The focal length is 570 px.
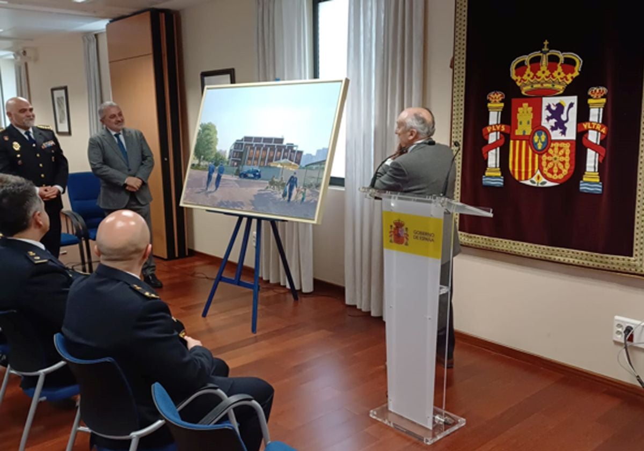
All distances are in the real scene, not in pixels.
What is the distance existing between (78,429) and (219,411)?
0.76m

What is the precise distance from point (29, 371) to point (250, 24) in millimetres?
3991

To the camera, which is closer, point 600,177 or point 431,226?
point 431,226

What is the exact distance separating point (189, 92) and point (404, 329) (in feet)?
14.6

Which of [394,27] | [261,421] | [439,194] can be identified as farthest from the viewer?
[394,27]

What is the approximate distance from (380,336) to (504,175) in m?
1.41

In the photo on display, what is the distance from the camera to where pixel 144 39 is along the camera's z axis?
19.8 feet

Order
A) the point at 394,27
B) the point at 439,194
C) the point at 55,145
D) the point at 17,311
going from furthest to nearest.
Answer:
the point at 55,145, the point at 394,27, the point at 439,194, the point at 17,311

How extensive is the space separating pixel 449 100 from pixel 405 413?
2079 mm

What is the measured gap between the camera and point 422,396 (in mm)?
2680

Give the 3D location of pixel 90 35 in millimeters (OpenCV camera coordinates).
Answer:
(-3092, -2539, 7582)

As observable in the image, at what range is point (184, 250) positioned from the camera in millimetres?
6496

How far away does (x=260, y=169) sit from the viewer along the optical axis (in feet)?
13.9

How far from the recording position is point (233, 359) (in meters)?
3.65

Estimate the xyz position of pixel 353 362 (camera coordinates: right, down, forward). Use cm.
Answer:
(20, 87, 360)

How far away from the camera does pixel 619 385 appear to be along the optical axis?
3.14m

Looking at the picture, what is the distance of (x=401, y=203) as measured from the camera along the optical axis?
2641mm

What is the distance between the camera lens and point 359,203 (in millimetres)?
4441

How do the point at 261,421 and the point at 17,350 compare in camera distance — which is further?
the point at 17,350

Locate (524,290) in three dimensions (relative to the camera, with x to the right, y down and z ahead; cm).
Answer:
(126, 41, 353)

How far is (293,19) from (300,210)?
188cm

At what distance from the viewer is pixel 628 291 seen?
10.1 ft
